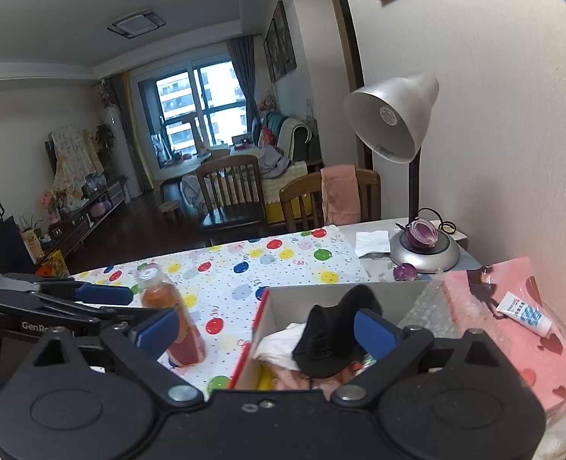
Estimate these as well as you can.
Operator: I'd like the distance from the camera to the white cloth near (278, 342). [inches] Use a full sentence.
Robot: The z-distance from the camera to the white cloth near (278, 342) is 13.3 inches.
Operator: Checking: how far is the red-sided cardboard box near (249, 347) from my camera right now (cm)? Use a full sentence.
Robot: In camera coordinates, the red-sided cardboard box near (249, 347) has a depth of 32.6 centimeters.
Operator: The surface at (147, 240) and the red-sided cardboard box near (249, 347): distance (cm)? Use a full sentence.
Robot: A string stretched from the surface at (147, 240) to the red-sided cardboard box near (249, 347) would measure 281.9 centimeters.
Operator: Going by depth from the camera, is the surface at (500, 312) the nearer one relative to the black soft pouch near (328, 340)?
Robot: No
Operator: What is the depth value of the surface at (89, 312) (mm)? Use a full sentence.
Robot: From where the picture was taken, the surface at (89, 312) is about 139 millimeters away.
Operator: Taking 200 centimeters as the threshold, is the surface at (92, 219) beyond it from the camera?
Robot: Yes
